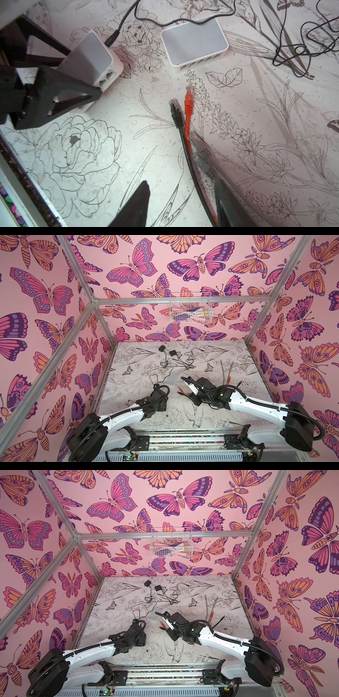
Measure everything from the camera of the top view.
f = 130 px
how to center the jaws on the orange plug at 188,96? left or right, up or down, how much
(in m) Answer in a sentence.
Shift 0.013 m to the right and 0.016 m up.

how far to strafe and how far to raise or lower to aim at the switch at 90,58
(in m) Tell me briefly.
0.129 m to the left and 0.069 m up, roughly.

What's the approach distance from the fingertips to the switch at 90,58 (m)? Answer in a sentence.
I'd say 0.140 m.

